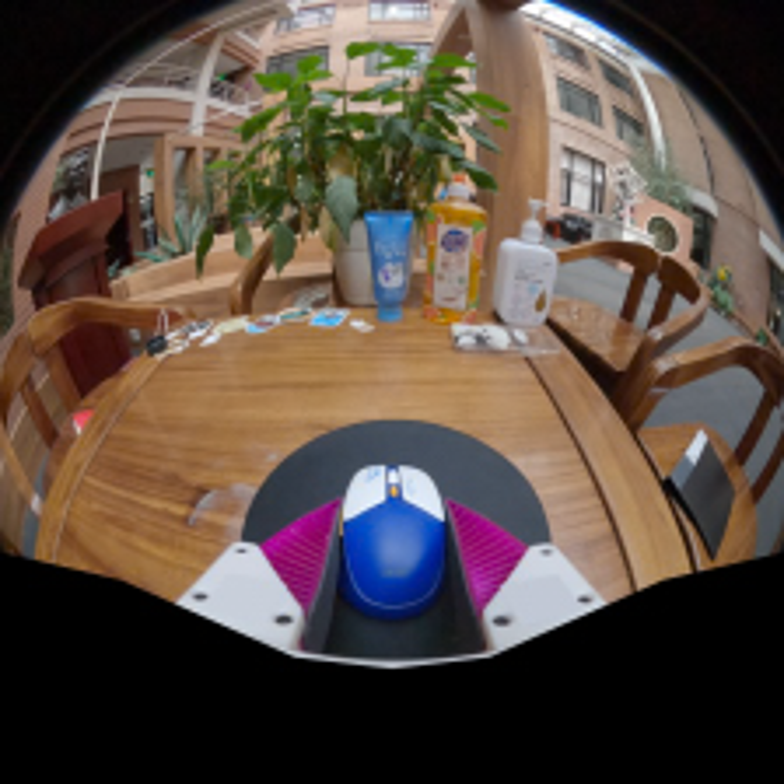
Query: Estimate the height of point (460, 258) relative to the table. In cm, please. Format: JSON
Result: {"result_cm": 10.0}
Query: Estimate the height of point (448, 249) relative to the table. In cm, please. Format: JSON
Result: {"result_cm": 11.1}
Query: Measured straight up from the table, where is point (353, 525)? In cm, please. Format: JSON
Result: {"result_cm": 5.6}
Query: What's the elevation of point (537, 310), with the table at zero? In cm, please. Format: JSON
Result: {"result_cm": 3.2}
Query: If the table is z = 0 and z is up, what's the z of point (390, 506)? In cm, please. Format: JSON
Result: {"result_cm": 5.8}
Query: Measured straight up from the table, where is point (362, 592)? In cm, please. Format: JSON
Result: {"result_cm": 4.6}
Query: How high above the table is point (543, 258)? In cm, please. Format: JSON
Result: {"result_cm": 11.4}
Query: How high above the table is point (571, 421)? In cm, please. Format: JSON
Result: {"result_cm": 0.0}
